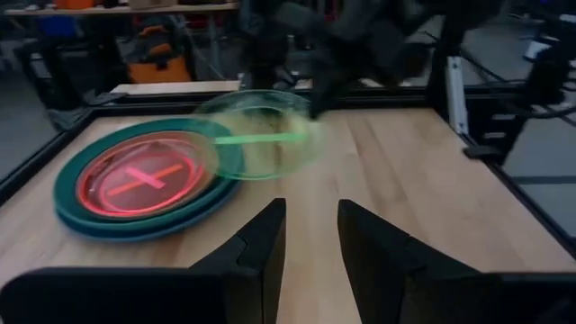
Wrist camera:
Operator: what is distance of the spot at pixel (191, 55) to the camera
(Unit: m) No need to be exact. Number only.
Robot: 2.86
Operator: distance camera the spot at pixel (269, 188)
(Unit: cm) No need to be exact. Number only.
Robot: 43
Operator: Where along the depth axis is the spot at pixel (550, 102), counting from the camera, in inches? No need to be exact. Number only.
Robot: 25
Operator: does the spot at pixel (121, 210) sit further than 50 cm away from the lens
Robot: No
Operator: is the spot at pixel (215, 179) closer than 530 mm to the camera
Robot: Yes
